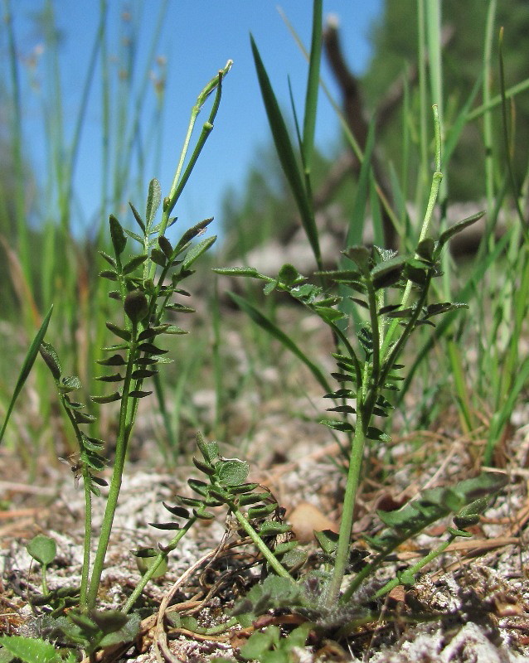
Please tell me the depth of the grass blade at (287,155) as seen from the camera. [centimetres] Reply in plain English.
Answer:
About 22.4 cm.
Is the gap between the camera and the small stone at (309,521) smaller than 10 cm? True or false?
Answer:
False.
What's the depth to the green stem at (114,475)? [centimetres] Reply in plain English.
Answer:
About 18.9 cm from the camera.
What depth would a depth sensor at the camera report for the spot at pixel (492,555)? [centimetres] Reply in plain English.
Answer:
About 22.6 cm.
